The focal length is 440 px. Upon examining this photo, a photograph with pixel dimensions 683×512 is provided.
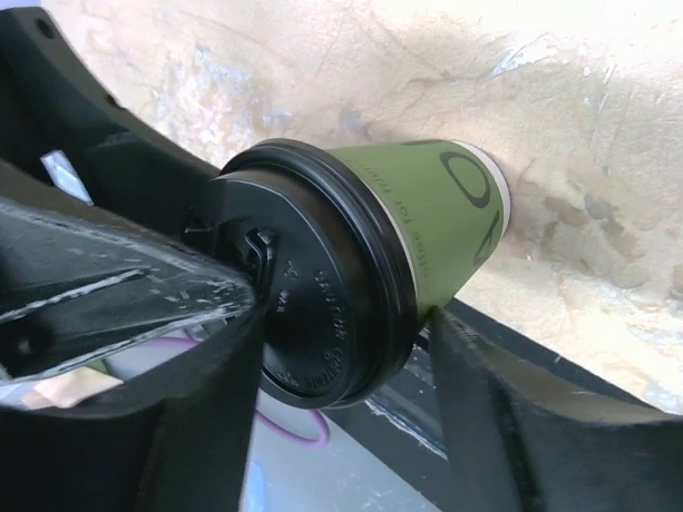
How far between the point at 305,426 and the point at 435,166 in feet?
0.920

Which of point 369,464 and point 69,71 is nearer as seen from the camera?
point 69,71

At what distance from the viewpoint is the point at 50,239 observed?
0.411ft

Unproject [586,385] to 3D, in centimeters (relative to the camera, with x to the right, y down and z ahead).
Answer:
(11.6, 6.2, 20.2)

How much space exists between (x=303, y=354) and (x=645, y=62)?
0.153 meters

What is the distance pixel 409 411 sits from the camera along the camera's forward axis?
0.279 metres

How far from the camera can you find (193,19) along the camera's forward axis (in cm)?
29.8

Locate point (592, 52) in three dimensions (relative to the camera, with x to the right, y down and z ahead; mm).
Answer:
(92, -75, 159)

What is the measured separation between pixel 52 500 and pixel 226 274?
91 mm

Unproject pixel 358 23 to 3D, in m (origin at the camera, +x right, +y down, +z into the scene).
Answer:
(0.008, -0.115, 0.218)

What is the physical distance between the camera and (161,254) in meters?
0.130

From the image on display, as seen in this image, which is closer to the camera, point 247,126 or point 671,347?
point 671,347

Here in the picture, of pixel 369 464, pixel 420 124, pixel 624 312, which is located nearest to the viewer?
pixel 624 312

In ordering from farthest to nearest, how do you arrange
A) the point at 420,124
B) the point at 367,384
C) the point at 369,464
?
the point at 369,464, the point at 420,124, the point at 367,384

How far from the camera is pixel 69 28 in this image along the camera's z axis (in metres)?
0.415

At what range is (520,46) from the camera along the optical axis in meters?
0.174

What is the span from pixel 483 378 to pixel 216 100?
28.5 cm

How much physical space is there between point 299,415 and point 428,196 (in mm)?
281

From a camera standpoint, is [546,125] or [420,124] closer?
[546,125]

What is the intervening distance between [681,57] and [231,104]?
0.249 meters

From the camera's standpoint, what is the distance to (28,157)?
0.162 m

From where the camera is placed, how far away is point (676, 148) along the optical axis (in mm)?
152

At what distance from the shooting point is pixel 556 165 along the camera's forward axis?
7.08 inches
